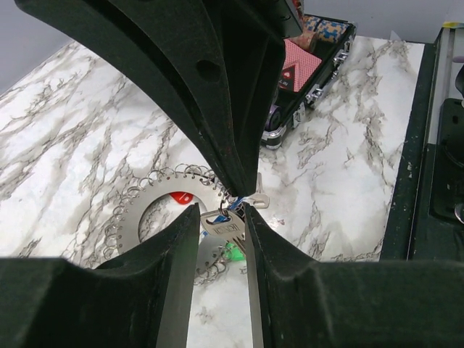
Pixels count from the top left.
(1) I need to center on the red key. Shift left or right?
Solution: Left.
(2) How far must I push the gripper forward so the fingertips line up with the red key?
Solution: 13.1 cm.
